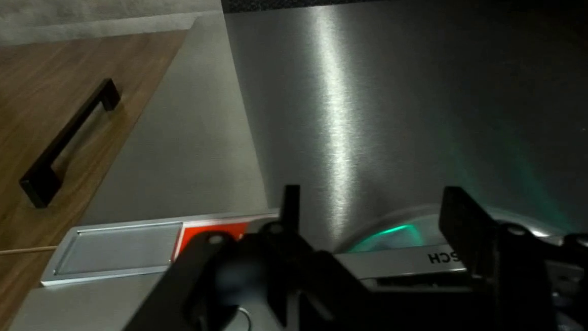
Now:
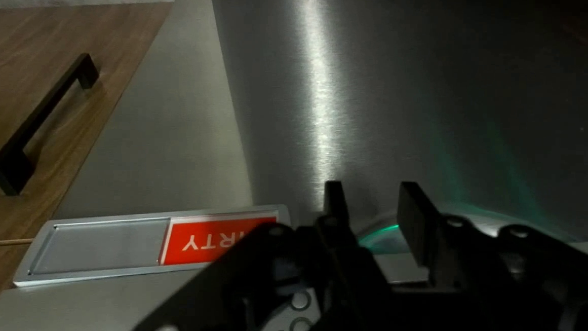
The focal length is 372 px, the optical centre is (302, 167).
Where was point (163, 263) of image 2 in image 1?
hidden
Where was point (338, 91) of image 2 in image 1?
[342, 103]
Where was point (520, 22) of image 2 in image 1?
[523, 31]
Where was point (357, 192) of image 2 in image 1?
[359, 195]
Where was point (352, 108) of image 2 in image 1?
[356, 118]
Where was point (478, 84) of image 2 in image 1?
[480, 92]
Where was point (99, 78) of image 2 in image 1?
[121, 101]
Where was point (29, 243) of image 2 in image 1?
[54, 249]
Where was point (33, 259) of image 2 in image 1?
[58, 261]
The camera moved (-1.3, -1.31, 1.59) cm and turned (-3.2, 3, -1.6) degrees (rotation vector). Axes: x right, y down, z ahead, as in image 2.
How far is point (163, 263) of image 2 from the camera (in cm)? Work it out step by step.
Same point in image 1: hidden, so can't triangulate
Depth ≈ 24.4 cm
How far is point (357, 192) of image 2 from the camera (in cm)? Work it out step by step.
Same point in image 1: (359, 195)
Lens distortion: small
Corrected for the turn = (359, 195) rotated by (3.2, -3, 1.6) degrees = (339, 175)
Shift in x = 339 - 357 = -18 px
Pixels from centre = 339 - 302 = 37 px
Depth = (focal length · move right - pixels from centre · move ahead) / shift = (372 · (-1.3) - 37 · 1.59) / (-18) = (-483.6 - 58.83) / (-18) = -542.43 / (-18) = 30.1 cm
